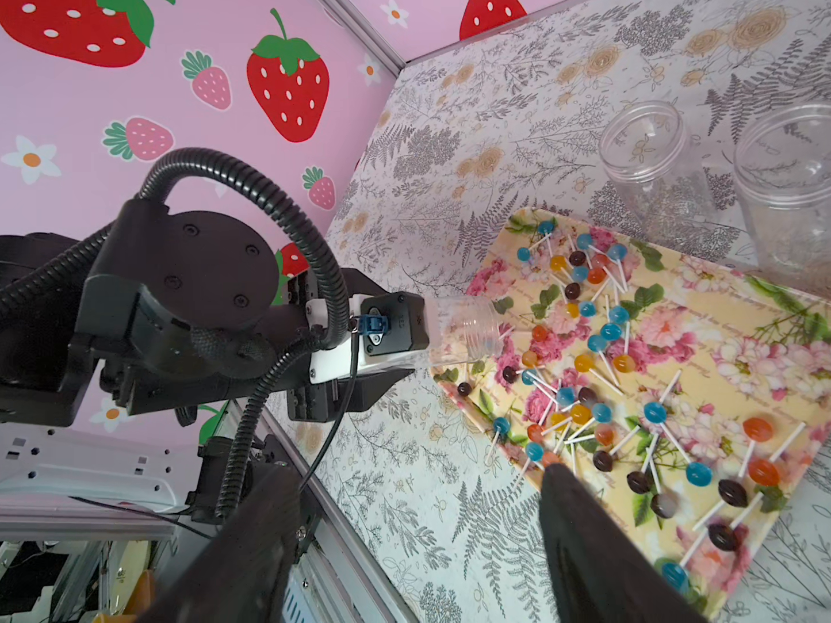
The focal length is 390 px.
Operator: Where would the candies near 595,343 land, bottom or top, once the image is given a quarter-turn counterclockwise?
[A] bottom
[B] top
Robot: B
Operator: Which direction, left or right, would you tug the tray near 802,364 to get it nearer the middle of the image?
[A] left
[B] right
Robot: A
